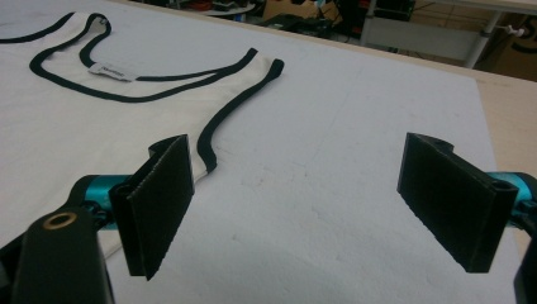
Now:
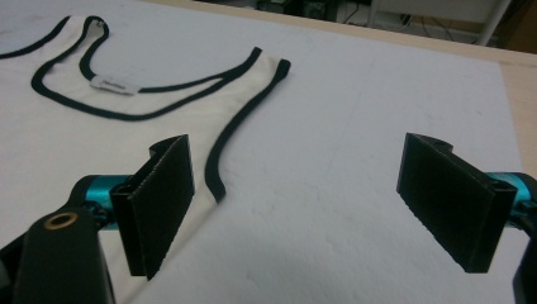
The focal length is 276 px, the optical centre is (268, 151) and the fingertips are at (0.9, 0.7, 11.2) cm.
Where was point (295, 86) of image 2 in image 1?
[287, 84]
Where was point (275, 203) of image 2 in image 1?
[264, 177]
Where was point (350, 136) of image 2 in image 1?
[337, 126]
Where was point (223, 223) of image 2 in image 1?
[213, 191]
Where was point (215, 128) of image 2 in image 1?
[210, 112]
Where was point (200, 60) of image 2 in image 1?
[197, 57]
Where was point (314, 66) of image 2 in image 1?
[306, 69]
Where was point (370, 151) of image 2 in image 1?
[356, 140]
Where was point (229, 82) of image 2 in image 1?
[224, 76]
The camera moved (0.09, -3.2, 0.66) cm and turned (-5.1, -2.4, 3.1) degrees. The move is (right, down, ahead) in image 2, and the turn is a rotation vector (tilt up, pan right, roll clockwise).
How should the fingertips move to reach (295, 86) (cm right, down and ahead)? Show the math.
Same point in image 1: (287, 84)
Lens distortion: small
Without the rotation = (287, 84) rotated by (5.1, 2.4, -3.1) degrees = (295, 56)
Parallax in y = 56 - 86 = -30 px
Pixels from centre = 56 - 151 = -95 px
Depth = (focal length * move down - pixels from centre * move ahead) / parallax = (276 * (-3.2) - (-95) * 0.66) / (-30) = (-883.2 - (-62.7)) / (-30) = -820.5 / (-30) = 27.4 cm
Right of the camera = (x - centre x) * depth / focal length = (295 - 268) * 27.4 / 276 = 2.7 cm
Down from the camera = (y - centre y) * depth / focal length = (86 - 151) * 27.4 / 276 = -6.5 cm
From the fingertips = (right, down, depth) - fingertips = (2.7, -6.5, 27.4) - (0.9, 0.7, 11.2) = (1.8, -7.2, 16.2) cm
Between the fingers? no
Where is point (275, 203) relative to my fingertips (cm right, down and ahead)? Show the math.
Same point in image 1: (264, 177)
Lens distortion: small
Without the rotation = (264, 177) rotated by (5.1, 2.4, -3.1) degrees = (276, 152)
Parallax in y = 152 - 203 = -51 px
Pixels from centre = 152 - 151 = 1 px
Depth = (focal length * move down - pixels from centre * move ahead) / parallax = (276 * (-3.2) - 1 * 0.66) / (-51) = (-883.2 - 0.66) / (-51) = -883.86 / (-51) = 17.3 cm
Right of the camera = (x - centre x) * depth / focal length = (275 - 268) * 17.3 / 276 = 0.4 cm
Down from the camera = (y - centre y) * depth / focal length = (203 - 151) * 17.3 / 276 = 3.3 cm
From the fingertips = (right, down, depth) - fingertips = (0.4, 3.3, 17.3) - (0.9, 0.7, 11.2) = (-0.5, 2.6, 6.1) cm
Between the fingers? no
